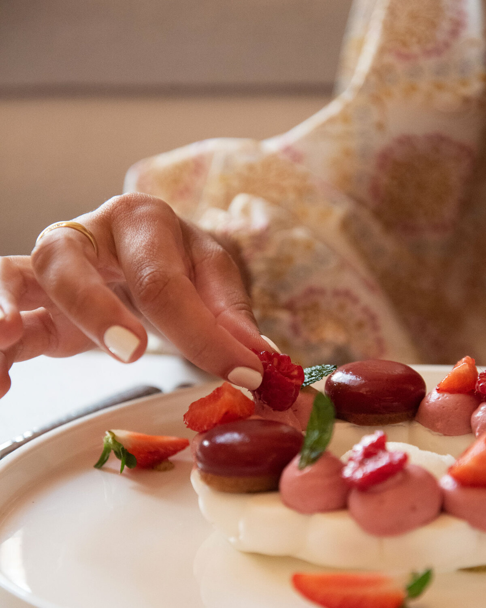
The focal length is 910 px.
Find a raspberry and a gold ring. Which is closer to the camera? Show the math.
Raspberry: pixel (372, 462), depth ≈ 28.8 cm
Gold ring: pixel (73, 227), depth ≈ 35.8 cm
Depths: 28.8 < 35.8
Closer: raspberry
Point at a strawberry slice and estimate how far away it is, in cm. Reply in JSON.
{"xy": [139, 449], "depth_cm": 37.4}
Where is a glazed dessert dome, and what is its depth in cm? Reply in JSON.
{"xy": [375, 392], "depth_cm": 35.3}
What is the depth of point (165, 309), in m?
0.35
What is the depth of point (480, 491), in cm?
28.8
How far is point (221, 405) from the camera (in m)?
0.33
